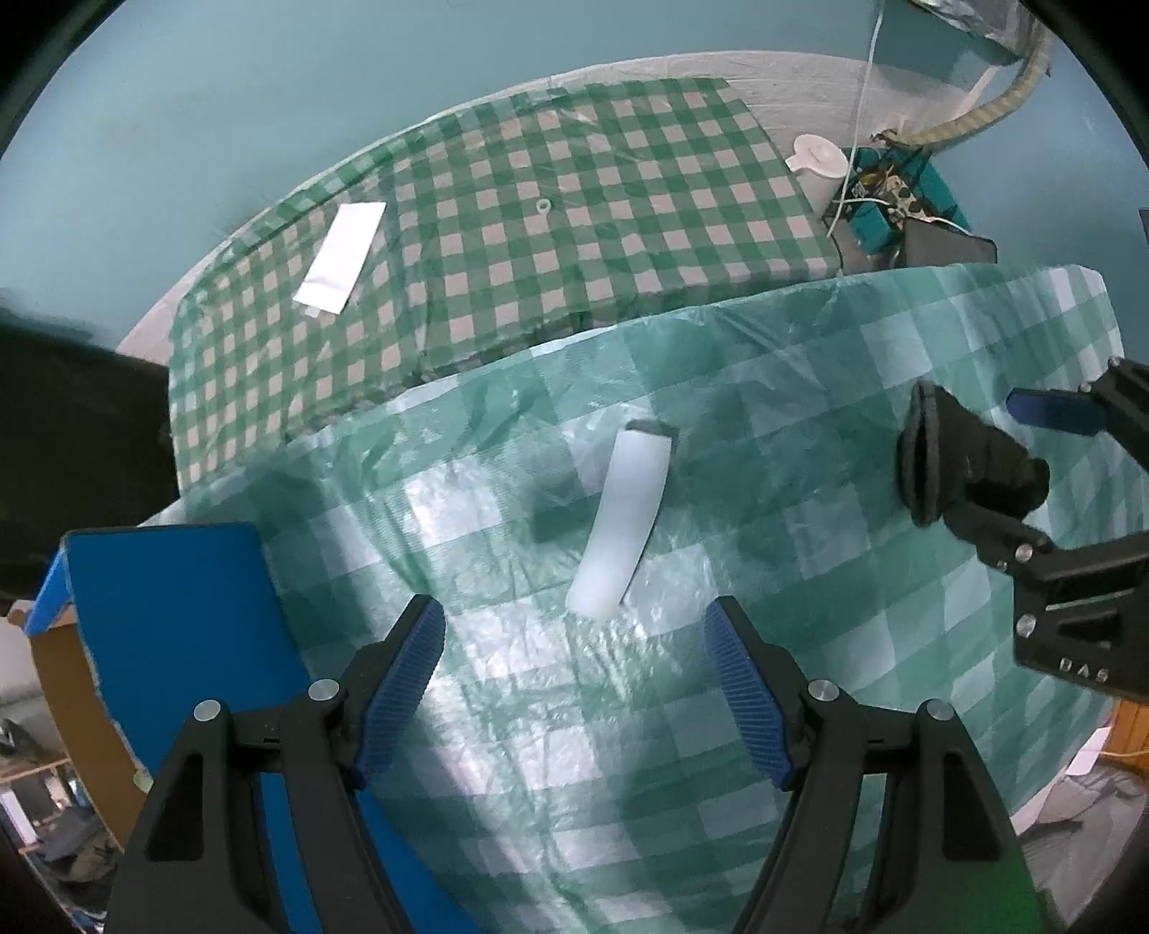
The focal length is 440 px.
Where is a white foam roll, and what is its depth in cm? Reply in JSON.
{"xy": [624, 521], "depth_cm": 15.3}
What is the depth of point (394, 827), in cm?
17.0
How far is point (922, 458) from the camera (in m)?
0.13
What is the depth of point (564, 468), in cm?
16.8
